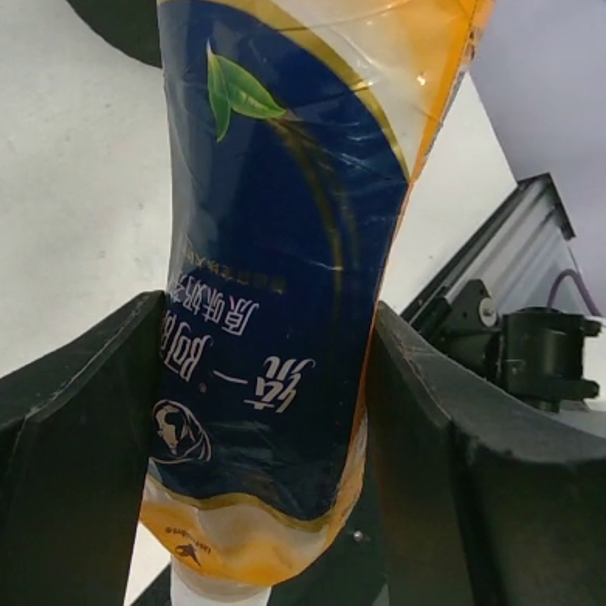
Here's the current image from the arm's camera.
So how far away from us is the dark blue label @ column 290, row 179 in this picture? Use a full sentence.
Along the camera's viewing axis, the dark blue label @ column 290, row 179 is 10.5 cm out.
Determine whether the dark blue label @ column 290, row 179 is narrower than 8.3 cm. Yes or no?
yes
